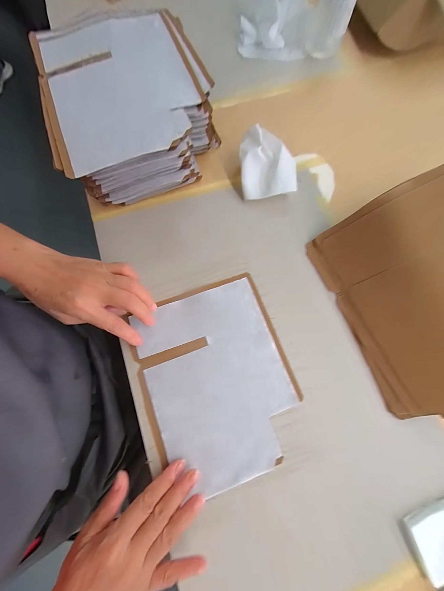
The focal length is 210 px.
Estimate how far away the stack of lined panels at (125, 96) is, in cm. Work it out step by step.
Opposite edges: (109, 12), (149, 198)
Physical size ~ 28.9 cm
Size in the image = sqrt((149 - 109)**2 + (198 - 12)**2) = 190 px
Depth = focal length * physical size / size in the image = 210 * 28.9 / 190 = 31.9 cm
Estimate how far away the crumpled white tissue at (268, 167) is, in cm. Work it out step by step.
Opposite edges: (257, 123), (257, 200)
Physical size ~ 12.0 cm
Size in the image = 200 - 123 = 77 px
Depth = focal length * physical size / size in the image = 210 * 12.0 / 77 = 32.7 cm
